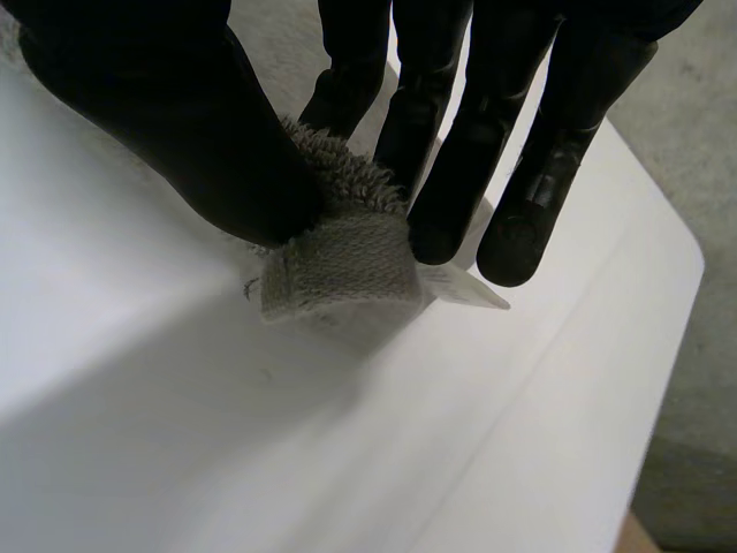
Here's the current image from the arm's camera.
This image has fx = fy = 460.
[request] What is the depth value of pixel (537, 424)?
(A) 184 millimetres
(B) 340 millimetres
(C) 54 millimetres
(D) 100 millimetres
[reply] (B) 340 millimetres
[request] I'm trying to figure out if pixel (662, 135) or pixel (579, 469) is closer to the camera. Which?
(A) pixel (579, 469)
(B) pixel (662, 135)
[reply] (A) pixel (579, 469)
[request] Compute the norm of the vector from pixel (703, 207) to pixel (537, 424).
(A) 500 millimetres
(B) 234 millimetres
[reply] (A) 500 millimetres
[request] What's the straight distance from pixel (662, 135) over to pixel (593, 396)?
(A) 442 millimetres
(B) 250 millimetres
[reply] (A) 442 millimetres
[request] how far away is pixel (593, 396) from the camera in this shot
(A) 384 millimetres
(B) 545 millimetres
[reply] (A) 384 millimetres
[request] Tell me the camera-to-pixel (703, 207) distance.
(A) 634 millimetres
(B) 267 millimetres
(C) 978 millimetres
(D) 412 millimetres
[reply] (A) 634 millimetres
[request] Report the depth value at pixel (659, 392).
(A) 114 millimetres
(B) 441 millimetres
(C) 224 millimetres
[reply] (B) 441 millimetres
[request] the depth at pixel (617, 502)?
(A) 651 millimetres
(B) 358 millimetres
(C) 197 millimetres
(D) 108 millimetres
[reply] (B) 358 millimetres
